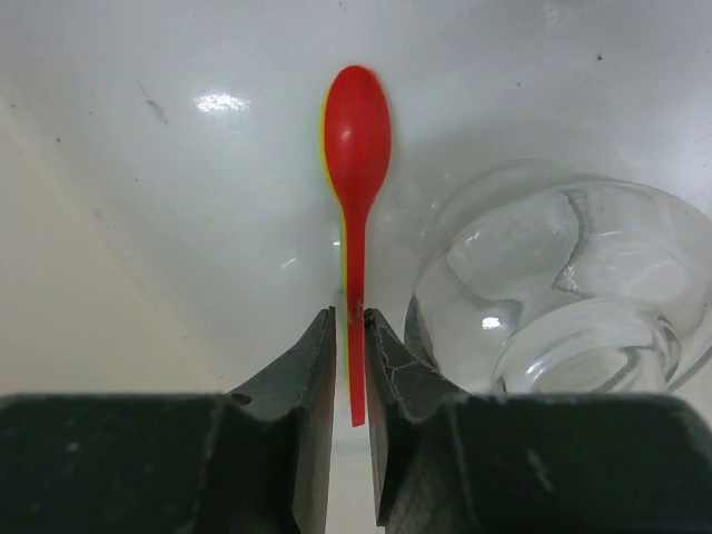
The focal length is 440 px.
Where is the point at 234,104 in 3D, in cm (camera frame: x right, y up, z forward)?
(-3.4, 4.5, 11.9)

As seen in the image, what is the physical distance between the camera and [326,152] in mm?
120

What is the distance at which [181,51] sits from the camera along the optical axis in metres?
0.111

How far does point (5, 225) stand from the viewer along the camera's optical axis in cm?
13.8

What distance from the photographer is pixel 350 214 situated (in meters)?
0.130

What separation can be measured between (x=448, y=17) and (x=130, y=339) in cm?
15.8

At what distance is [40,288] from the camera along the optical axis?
0.154 meters

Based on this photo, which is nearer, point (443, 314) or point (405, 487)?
point (405, 487)

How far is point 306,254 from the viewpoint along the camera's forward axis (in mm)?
150

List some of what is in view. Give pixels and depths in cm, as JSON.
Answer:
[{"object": "red spoon", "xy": [356, 134], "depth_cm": 11.5}]

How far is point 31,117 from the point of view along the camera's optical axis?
0.119 meters

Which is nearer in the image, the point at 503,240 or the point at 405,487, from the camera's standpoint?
the point at 405,487

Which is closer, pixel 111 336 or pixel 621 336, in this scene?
pixel 621 336

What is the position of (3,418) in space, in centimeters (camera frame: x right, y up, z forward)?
(-2.8, -1.2, 3.4)

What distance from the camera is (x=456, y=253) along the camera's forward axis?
0.463 ft

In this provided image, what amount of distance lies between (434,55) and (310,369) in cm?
8.5

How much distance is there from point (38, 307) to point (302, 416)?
0.487ft

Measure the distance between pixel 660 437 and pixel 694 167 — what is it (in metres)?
0.134
